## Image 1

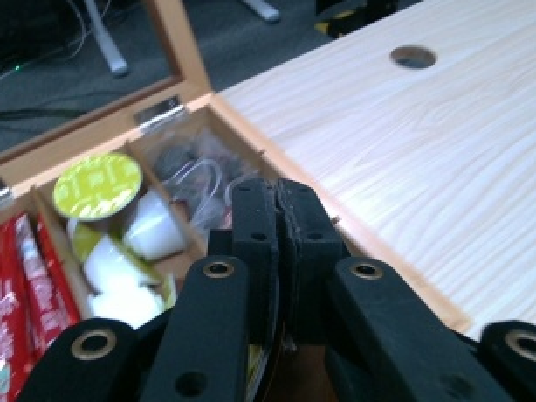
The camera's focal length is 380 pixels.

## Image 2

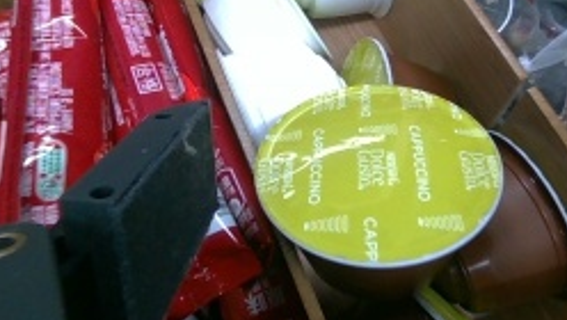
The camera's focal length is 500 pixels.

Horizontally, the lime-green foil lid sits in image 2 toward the right.
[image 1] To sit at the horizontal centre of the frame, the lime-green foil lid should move right.
